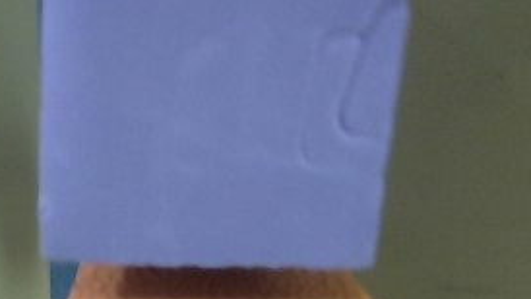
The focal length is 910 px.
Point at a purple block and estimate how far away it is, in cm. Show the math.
Location: (225, 33)
Opposite edges: (43, 78), (398, 83)
Span in the image = √((398 - 43)² + (83 - 78)²) = 355 px
Real span ≈ 5.7 cm
Distance from the camera = focal length × real span / span in the image = 910 × 5.7 / 355 = 14.6 cm
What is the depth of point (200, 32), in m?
0.144
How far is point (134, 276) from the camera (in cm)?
17.0
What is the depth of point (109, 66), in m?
0.146
